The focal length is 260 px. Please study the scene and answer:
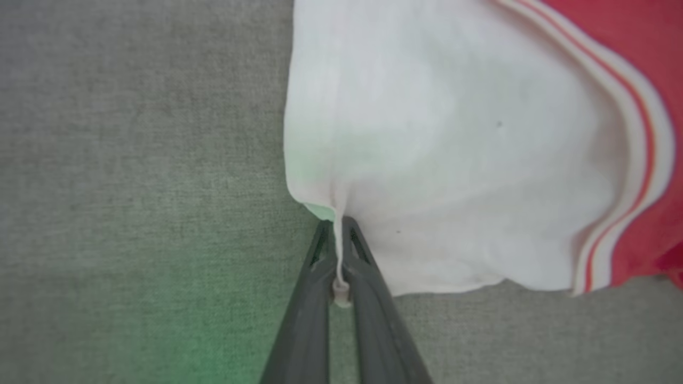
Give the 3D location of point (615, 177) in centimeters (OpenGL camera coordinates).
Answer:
(11.4, 0.3, -10.4)

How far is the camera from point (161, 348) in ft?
0.284

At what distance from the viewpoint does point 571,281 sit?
0.104 m

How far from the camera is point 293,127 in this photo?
0.093 meters

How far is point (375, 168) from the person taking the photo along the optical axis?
0.094 meters

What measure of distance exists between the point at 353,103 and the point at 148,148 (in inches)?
2.86

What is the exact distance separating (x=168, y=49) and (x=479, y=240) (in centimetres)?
13.4

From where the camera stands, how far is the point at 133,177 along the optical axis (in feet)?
0.285

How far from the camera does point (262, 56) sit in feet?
0.310

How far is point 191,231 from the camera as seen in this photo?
0.088 meters

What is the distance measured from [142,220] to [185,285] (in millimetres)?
27

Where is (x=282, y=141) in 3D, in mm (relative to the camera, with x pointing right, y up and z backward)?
(-21, 15, -93)

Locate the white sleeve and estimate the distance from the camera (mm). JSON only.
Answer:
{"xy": [427, 134], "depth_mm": 96}

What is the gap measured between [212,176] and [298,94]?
1.63 inches

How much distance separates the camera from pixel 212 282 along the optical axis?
8.9 centimetres
